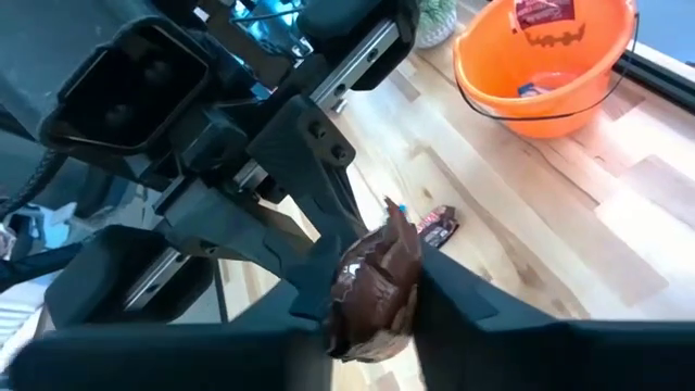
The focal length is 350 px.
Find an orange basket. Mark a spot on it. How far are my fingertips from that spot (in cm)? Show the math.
Where the fingertips would meet: pixel (379, 253), depth ≈ 10.9 cm
Orange basket: pixel (543, 54), depth ≈ 45.7 cm
Ahead = object depth − fingertip depth = 45.7 − 10.9 = 34.8 cm
Right of the fingertips ≈ 24.9 cm
Down from the fingertips ≈ -19.9 cm
Straight-line distance = √(ahead² + right² + down²) = √(34.8² + 24.9² + (-19.9)²) = 47.2 cm
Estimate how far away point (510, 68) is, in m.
0.468
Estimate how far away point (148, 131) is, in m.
0.130
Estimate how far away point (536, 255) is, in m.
0.408
